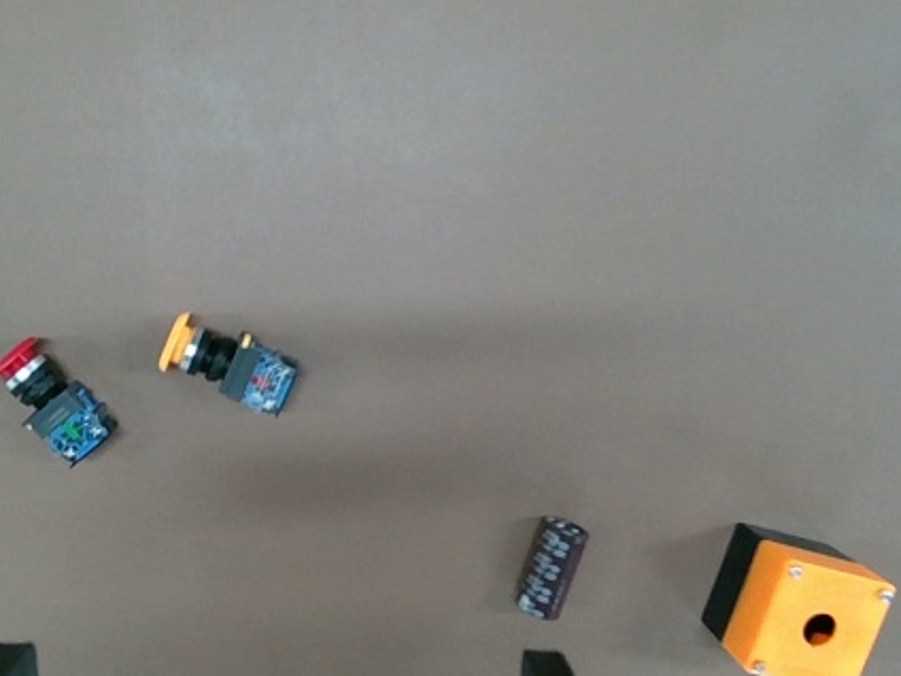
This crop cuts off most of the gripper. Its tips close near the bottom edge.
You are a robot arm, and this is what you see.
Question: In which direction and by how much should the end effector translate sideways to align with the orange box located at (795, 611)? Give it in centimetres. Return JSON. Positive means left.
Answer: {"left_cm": -28.9}

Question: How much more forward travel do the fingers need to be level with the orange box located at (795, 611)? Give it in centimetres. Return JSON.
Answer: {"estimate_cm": 31.5}

